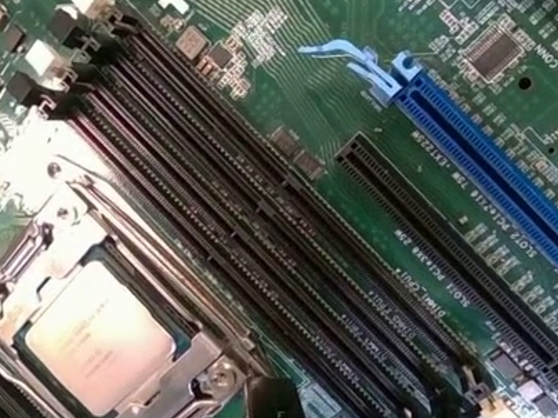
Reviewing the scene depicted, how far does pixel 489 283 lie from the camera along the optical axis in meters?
0.137

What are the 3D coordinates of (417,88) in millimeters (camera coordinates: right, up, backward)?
(32, 28, -133)

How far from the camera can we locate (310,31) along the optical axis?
0.478 ft

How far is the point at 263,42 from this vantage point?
148 mm

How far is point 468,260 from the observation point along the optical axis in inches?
5.39

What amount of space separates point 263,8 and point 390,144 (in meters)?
0.048

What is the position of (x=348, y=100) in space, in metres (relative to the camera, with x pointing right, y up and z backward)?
(0.018, 0.028, -0.147)

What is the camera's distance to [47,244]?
0.163m

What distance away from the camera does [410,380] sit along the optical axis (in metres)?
0.151

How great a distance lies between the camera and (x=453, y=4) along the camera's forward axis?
0.140 m

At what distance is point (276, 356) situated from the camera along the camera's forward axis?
161mm

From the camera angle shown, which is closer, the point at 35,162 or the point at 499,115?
the point at 499,115

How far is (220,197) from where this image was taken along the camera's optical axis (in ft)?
0.506

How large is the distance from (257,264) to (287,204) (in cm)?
1.9

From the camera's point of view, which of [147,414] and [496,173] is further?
[147,414]

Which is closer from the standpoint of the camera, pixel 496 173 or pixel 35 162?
pixel 496 173

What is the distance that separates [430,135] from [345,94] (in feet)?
0.082

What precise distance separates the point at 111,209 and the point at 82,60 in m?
0.043

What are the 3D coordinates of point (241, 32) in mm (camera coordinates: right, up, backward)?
(-10, 47, -149)

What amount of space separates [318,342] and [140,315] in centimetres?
5.4

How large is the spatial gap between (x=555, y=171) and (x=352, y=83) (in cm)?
5.4
